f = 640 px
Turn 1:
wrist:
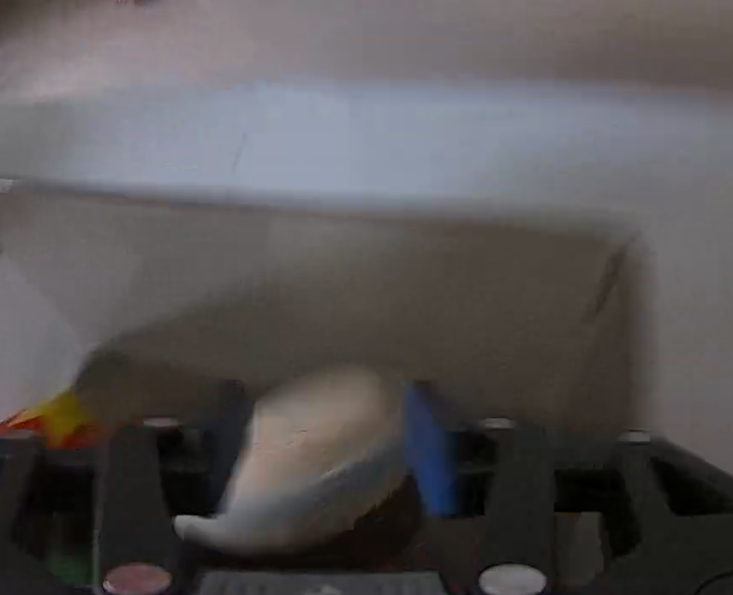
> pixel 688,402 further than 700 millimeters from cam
no
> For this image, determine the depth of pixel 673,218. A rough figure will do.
371 millimeters
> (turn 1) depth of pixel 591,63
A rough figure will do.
1004 millimeters
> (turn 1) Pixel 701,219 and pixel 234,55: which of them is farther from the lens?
pixel 234,55
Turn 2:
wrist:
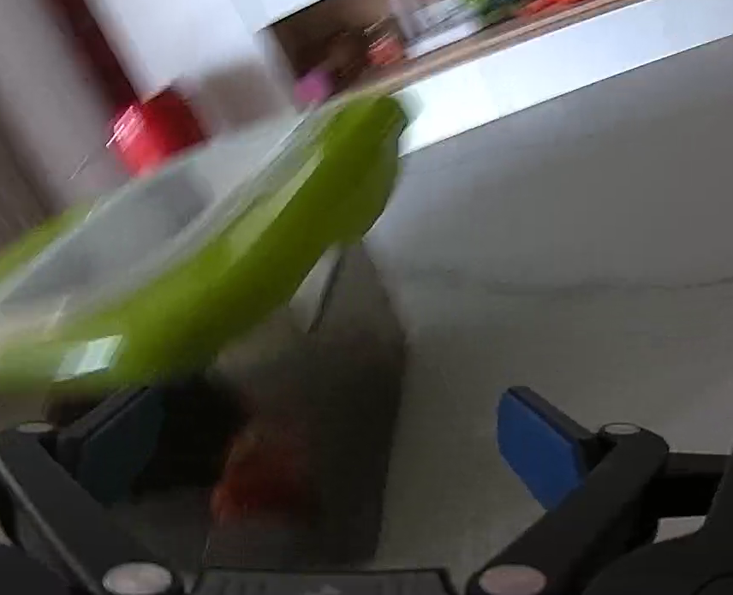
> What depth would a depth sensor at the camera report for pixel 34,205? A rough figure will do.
1798 millimeters
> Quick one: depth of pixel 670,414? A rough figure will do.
258 millimeters
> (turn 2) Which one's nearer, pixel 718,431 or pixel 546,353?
pixel 718,431
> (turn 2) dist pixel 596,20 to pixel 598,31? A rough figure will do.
32 millimeters
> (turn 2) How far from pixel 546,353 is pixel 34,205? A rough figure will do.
1880 millimeters
